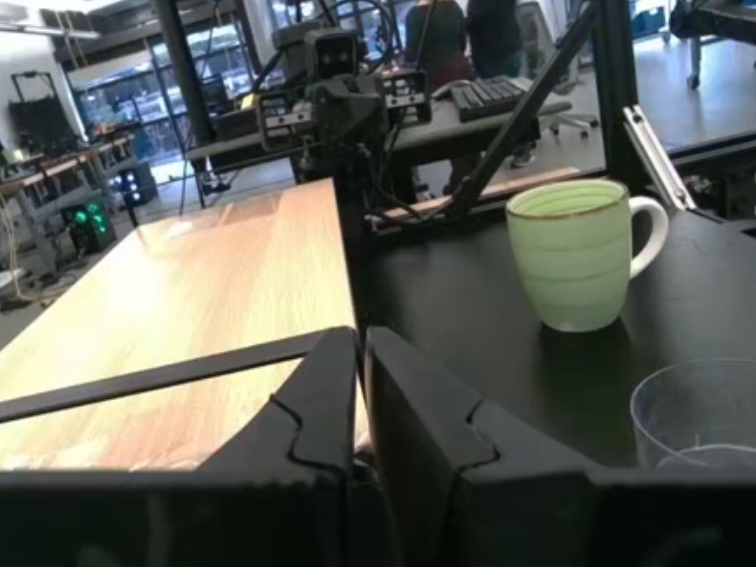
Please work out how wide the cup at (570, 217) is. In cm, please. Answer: 12.2cm
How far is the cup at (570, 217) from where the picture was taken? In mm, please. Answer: 399mm
